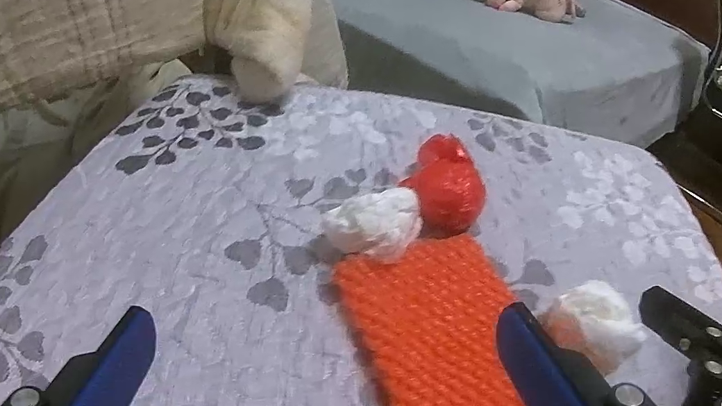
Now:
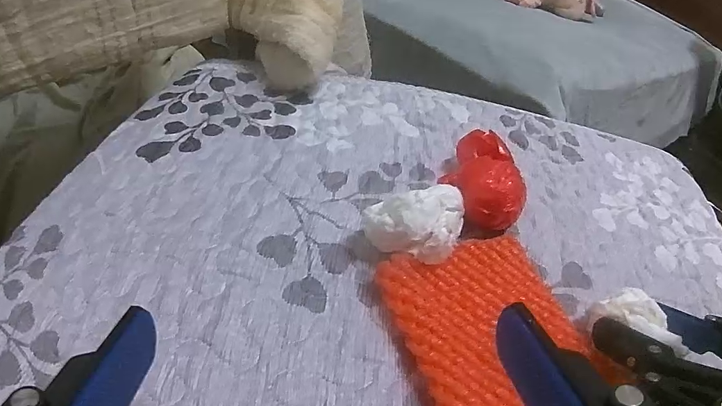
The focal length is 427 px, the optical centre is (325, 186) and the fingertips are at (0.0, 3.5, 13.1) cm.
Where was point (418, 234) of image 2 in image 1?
[373, 235]
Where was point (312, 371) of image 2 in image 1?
[272, 365]
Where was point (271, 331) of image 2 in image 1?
[236, 328]
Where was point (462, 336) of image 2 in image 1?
[416, 331]
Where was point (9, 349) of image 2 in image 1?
out of view
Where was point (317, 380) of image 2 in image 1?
[278, 373]
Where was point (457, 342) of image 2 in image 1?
[411, 336]
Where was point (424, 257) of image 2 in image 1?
[379, 257]
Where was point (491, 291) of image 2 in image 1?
[447, 288]
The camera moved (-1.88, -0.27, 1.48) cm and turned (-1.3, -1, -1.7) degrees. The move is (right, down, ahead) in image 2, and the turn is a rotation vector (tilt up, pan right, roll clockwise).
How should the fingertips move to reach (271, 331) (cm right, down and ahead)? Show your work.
In image 1: (236, 328)
Lens distortion: too large to triangulate
Depth by eye ≈ 20.2 cm
Right of the camera ≈ -2.7 cm
Down from the camera ≈ 7.2 cm
From the fingertips = (right, down, depth) - fingertips = (-2.7, 7.2, 20.2) - (0.0, 3.5, 13.1) = (-2.7, 3.7, 7.1) cm
Between the fingers? no
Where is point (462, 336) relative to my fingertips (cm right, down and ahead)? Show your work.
In image 1: (416, 331)
Lens distortion: too large to triangulate
Depth by eye ≈ 18.6 cm
Right of the camera ≈ 6.5 cm
Down from the camera ≈ 7.2 cm
From the fingertips = (right, down, depth) - fingertips = (6.5, 7.2, 18.6) - (0.0, 3.5, 13.1) = (6.5, 3.7, 5.5) cm
Between the fingers? no
